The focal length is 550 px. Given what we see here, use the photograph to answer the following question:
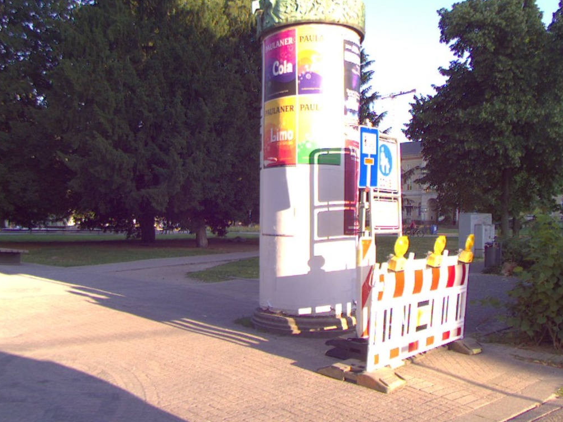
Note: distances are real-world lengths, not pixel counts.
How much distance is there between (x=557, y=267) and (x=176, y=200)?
1513cm

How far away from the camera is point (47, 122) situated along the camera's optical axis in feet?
69.5

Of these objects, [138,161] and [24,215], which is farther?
[24,215]

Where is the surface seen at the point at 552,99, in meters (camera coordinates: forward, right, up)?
(25.07, 11.60, 4.61)

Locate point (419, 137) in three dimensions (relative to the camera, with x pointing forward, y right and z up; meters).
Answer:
(27.95, 6.69, 3.48)

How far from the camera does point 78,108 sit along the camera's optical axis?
75.6ft

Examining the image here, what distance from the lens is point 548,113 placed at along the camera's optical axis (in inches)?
957

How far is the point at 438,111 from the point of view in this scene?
90.5 ft

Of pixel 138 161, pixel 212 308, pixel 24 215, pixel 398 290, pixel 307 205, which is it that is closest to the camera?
pixel 398 290

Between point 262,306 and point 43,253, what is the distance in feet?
50.0

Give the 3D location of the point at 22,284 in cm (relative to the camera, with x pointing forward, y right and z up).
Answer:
(1029, -500, -136)

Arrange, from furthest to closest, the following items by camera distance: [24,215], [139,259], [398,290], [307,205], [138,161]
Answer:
[24,215], [138,161], [139,259], [307,205], [398,290]

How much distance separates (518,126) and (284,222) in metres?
20.4

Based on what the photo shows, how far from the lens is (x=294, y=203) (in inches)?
281

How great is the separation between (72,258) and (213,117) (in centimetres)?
699

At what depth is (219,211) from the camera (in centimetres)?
2414

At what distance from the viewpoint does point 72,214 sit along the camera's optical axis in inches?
1418

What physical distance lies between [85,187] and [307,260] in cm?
1836

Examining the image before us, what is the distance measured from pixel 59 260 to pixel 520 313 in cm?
1376

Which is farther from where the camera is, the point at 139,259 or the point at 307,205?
the point at 139,259

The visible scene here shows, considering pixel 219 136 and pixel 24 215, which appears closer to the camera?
pixel 219 136

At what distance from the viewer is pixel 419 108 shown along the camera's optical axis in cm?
2811

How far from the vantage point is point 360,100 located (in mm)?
7498
